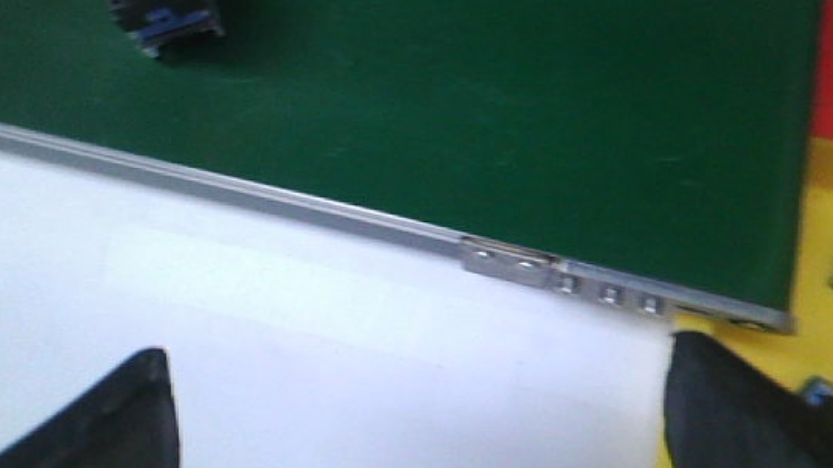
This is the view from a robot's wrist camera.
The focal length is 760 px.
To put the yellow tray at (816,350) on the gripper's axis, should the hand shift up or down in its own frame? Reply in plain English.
In gripper coordinates, pointing straight at the yellow tray at (816,350) requires the gripper to move down.
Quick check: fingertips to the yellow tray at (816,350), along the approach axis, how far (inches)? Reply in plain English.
The axial distance from the jaws to the yellow tray at (816,350) is 6.9 in.
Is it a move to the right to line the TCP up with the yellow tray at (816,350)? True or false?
true
